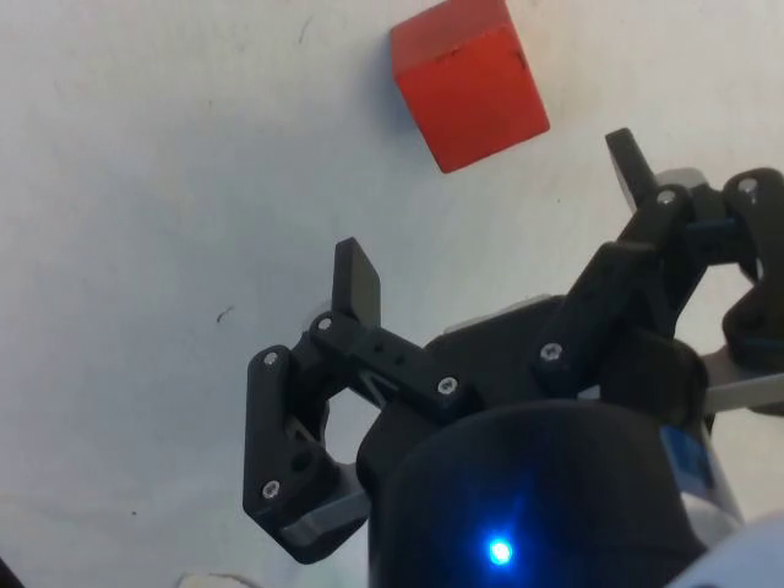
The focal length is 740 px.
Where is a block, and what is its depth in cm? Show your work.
Position in the image: (463, 79)
Endpoints: (407, 103), (523, 56)
Size in pixels = √((523 − 407)² + (103 − 56)²) = 125 px
Physical size ≈ 4.7 cm
Distance = focal length × physical size / size in pixels = 740 × 4.7 / 125 = 27.8 cm
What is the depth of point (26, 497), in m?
0.541
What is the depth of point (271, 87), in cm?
34.2
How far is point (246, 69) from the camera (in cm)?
33.6
